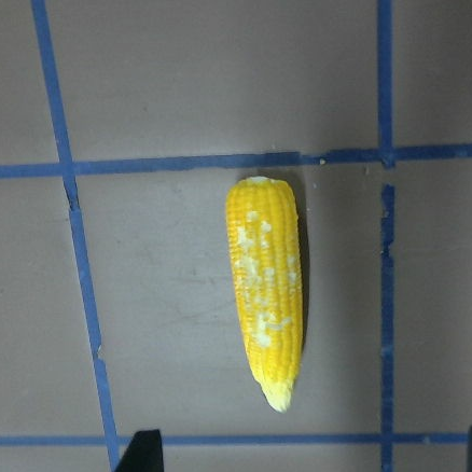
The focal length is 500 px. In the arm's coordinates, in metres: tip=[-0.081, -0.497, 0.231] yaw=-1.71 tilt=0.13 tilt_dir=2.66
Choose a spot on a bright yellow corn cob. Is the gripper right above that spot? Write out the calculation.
Bright yellow corn cob: at (261, 204)
Going straight down, the gripper lands at: (304, 271)
Offset right in the picture ≈ -0.029 m
Offset up in the picture ≈ 0.053 m
Picture right, in the arm's axes = (cos(yaw), sin(yaw)) = (cos(-1.71), sin(-1.71)) = (-0.139, -0.990)
Picture up, in the arm's axes = (-sin(yaw), cos(yaw)) = (0.990, -0.139)
Move = offset right × picture right + offset up × picture up = -0.029 × (-0.139, -0.990) + 0.053 × (0.990, -0.139) = (0.057, 0.021) m
Target = tip + move = (-0.081, -0.497) + (0.057, 0.021) = (-0.024, -0.476) m
Length of the move = √(0.057² + 0.021²) = 0.061 m
Lined up (within 0.02 m)? 0.061 ≥ 0.02, so no
